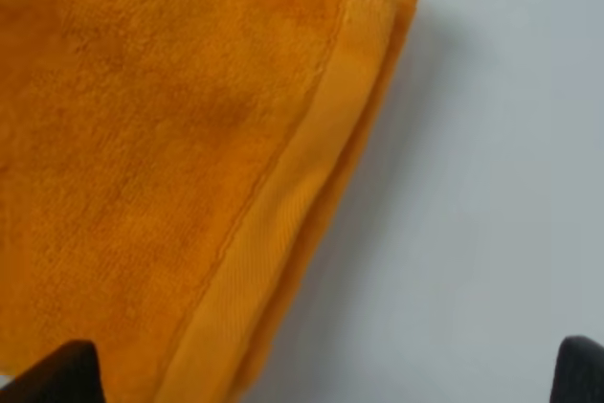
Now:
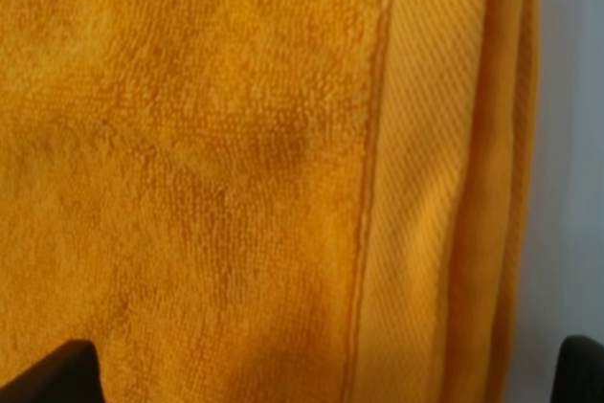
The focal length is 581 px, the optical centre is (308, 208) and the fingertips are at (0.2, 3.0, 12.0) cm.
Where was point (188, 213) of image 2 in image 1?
[122, 122]
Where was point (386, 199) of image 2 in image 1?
[281, 172]
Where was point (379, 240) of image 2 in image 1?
[266, 195]
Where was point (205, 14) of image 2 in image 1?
[200, 10]
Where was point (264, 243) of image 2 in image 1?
[173, 168]
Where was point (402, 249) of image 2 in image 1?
[278, 205]
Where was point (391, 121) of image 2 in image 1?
[303, 132]
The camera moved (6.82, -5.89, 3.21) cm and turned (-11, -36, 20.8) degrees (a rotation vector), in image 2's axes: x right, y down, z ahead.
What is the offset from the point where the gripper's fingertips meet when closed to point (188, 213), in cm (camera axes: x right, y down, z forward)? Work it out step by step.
In image 1: (122, 122)
Lens distortion: small
With the camera's turn undone = (122, 122) rotated by (11, 36, -20.8) degrees = (451, 11)
Parallax in x = 451 - 188 = 263 px
Pixels from centre = 451 - 308 = 143 px
Depth = (focal length * move right - pixels from centre * move ahead) / parallax = (581 * 6.82 - 143 * 3.21) / 263 = (3962.42 - 459.03) / 263 = 3503.39 / 263 = 13.3 cm
Right of the camera = (x - centre x) * depth / focal length = (188 - 308) * 13.3 / 581 = -2.7 cm
Down from the camera = (y - centre y) * depth / focal length = (213 - 208) * 13.3 / 581 = 0.1 cm
Offset = (right, down, depth) - fingertips = (-2.7, 0.1, 13.3) - (0.2, 3.0, 12.0) = (-2.9, -2.9, 1.3) cm
Between the fingers? no
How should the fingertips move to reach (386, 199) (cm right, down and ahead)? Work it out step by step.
In image 1: (281, 172)
Lens distortion: small
With the camera's turn undone = (281, 172) rotated by (11, 36, -20.8) degrees = (648, -25)
Parallax in x = 648 - 386 = 262 px
Pixels from centre = 648 - 308 = 340 px
Depth = (focal length * move right - pixels from centre * move ahead) / parallax = (581 * 6.82 - 340 * 3.21) / 262 = (3962.42 - 1091.4) / 262 = 2871.02 / 262 = 11.0 cm
Right of the camera = (x - centre x) * depth / focal length = (386 - 308) * 11.0 / 581 = 1.5 cm
Down from the camera = (y - centre y) * depth / focal length = (199 - 208) * 11.0 / 581 = -0.2 cm
Offset = (right, down, depth) - fingertips = (1.5, -0.2, 11.0) - (0.2, 3.0, 12.0) = (1.3, -3.2, -1.0) cm
Between the fingers? no
